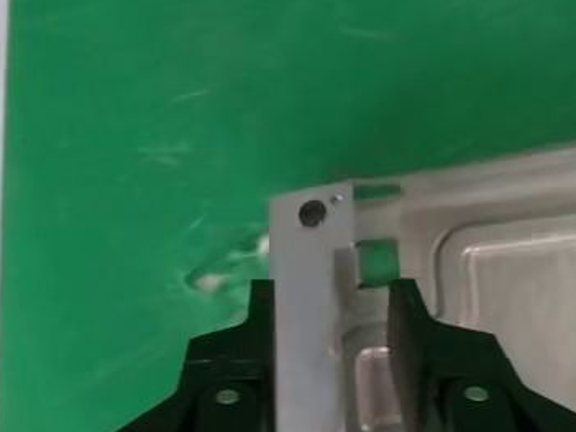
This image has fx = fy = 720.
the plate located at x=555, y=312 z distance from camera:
191 millimetres
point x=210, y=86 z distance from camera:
247 millimetres
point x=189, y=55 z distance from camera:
254 millimetres
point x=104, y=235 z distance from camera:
244 millimetres
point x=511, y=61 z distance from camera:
215 millimetres
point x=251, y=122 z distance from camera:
238 millimetres
